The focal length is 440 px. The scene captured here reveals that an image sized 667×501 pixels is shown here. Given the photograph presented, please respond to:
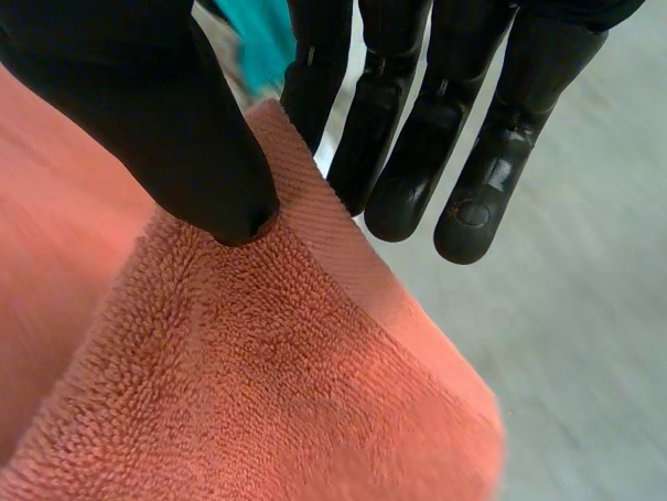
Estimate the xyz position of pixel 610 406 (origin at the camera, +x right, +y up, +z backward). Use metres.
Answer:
(0.310, -0.175, -0.484)

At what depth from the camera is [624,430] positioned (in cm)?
46.9

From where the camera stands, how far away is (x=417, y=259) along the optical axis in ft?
2.253

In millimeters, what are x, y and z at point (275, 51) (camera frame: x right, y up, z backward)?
(-76, 261, -566)

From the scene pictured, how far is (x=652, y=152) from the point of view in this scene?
0.557 m

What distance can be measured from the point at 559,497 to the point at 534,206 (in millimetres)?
363

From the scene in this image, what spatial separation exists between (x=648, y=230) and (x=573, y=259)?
0.290 ft

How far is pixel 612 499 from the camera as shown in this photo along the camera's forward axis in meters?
0.454

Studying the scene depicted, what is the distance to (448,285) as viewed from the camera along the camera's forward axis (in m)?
0.643

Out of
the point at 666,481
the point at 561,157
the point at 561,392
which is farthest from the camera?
the point at 561,157

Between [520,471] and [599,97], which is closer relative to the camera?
[520,471]

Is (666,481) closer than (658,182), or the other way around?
(666,481)

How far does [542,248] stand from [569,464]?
0.862 feet

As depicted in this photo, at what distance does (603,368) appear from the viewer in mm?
501

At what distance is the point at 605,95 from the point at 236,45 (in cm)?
51.3

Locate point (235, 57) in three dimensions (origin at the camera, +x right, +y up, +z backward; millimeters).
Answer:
(-115, 226, -508)

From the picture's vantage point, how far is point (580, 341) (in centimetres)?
52.3

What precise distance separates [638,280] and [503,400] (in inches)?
8.45

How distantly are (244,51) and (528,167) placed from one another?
1.408ft

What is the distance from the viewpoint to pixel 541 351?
0.542 metres

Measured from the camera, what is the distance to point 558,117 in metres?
0.643

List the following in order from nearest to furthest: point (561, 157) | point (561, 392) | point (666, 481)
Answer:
point (666, 481)
point (561, 392)
point (561, 157)

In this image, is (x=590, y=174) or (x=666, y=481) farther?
(x=590, y=174)
